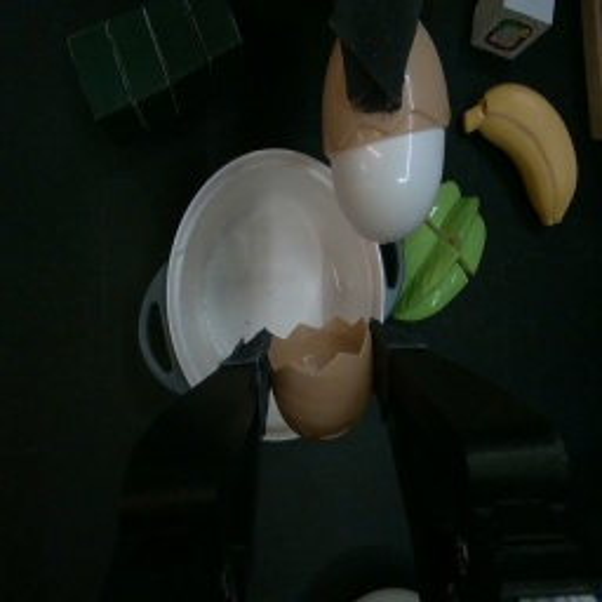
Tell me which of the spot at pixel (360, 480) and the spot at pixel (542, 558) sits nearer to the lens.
spot at pixel (542, 558)

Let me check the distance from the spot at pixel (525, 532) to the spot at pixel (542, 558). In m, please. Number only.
0.004

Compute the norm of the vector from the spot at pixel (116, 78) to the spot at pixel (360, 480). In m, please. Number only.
0.228

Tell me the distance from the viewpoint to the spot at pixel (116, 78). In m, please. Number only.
0.195

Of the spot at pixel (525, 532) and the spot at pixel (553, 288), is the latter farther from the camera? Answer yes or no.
Yes.

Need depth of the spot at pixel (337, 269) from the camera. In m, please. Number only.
0.228

